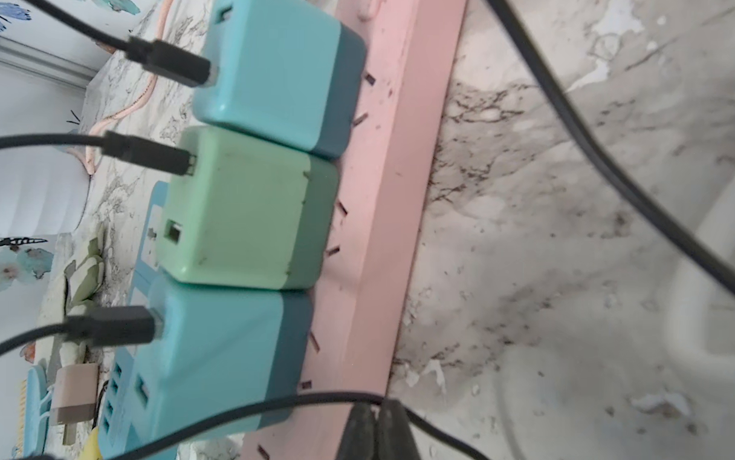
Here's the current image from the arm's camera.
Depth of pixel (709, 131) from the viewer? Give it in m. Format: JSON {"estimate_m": 0.093}
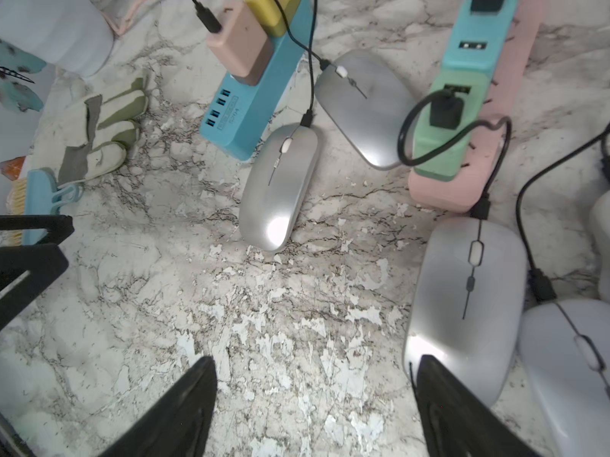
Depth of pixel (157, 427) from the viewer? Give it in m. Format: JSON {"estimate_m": 0.069}
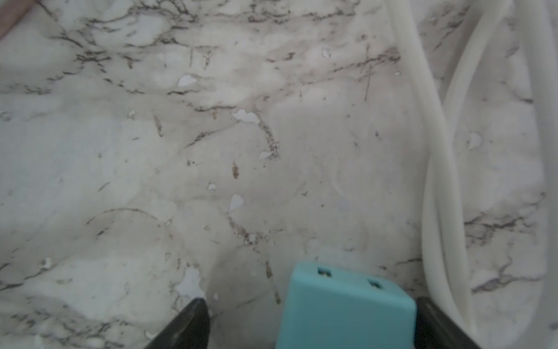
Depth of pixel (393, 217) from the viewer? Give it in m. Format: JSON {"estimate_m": 0.098}
